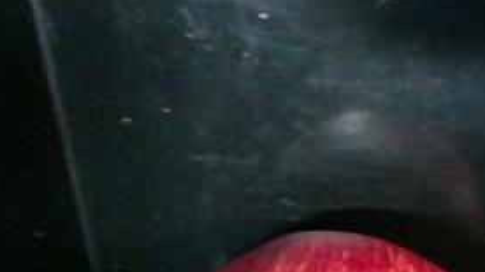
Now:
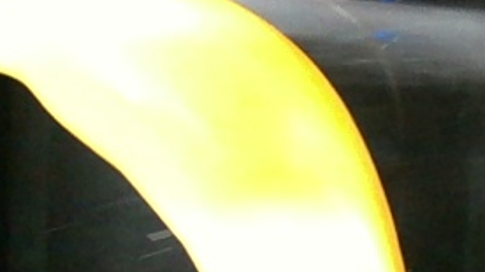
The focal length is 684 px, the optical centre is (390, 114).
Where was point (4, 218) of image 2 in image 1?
out of view
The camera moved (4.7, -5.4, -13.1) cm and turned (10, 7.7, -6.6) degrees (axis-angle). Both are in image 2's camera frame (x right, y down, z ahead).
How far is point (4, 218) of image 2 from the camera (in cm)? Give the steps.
Match in image 1: out of view, so can't triangulate
Depth ≈ 25.8 cm
